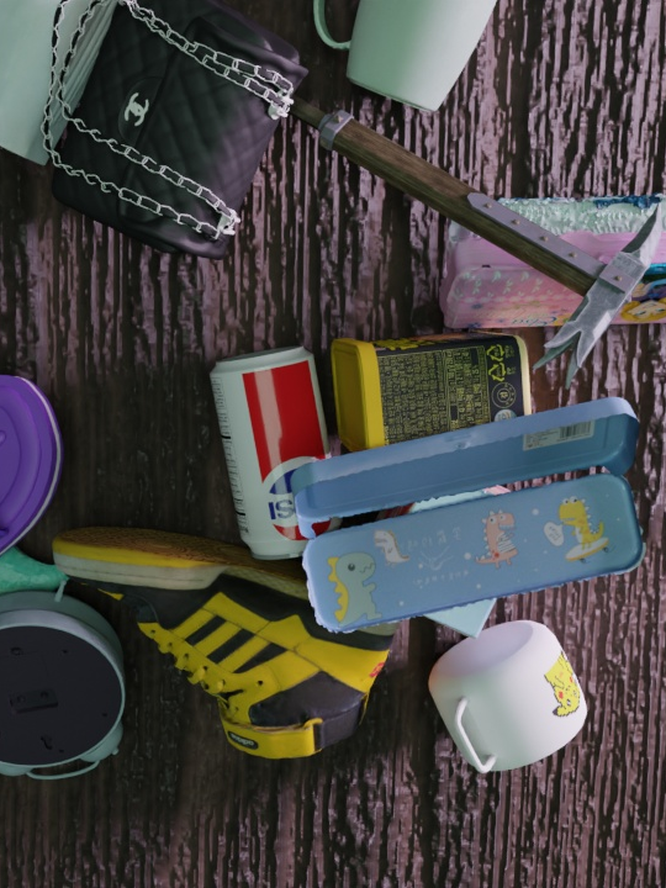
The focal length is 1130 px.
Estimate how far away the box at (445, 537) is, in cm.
68.5
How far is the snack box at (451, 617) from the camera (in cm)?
75.5
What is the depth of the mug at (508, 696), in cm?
76.3
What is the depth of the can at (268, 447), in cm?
75.5
